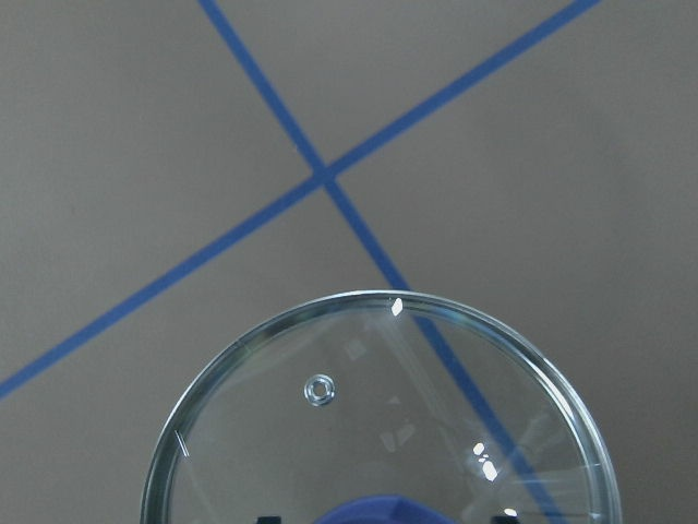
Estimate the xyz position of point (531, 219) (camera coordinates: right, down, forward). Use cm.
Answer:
(12.0, -2.9, 33.2)

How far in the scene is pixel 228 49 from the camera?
0.35 m

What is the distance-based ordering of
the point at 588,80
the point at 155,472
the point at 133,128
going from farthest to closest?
the point at 133,128
the point at 588,80
the point at 155,472

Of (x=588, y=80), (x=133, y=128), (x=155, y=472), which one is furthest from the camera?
(x=133, y=128)

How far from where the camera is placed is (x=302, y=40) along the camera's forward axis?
347mm

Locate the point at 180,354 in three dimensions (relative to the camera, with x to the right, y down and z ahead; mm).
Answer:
(-115, 62, 347)

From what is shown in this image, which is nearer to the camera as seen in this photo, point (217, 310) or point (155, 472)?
point (155, 472)

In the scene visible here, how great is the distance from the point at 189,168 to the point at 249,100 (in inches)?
2.45

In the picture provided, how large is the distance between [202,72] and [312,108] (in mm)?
82

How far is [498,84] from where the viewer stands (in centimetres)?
33.6

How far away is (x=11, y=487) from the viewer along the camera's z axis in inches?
13.96

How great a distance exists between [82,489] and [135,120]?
0.852ft

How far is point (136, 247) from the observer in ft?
1.15

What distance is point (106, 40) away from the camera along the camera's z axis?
1.173 ft

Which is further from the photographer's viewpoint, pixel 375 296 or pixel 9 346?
pixel 9 346

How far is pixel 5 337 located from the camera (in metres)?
0.36

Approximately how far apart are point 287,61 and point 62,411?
28.8cm

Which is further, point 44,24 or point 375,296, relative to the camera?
point 44,24

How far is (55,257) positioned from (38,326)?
5.1 cm

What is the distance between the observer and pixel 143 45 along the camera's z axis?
13.99 inches

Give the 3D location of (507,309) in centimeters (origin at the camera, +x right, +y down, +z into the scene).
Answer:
(10.4, 3.0, 33.1)

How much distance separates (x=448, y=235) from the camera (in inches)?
13.21

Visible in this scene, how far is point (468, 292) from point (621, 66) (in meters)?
0.18
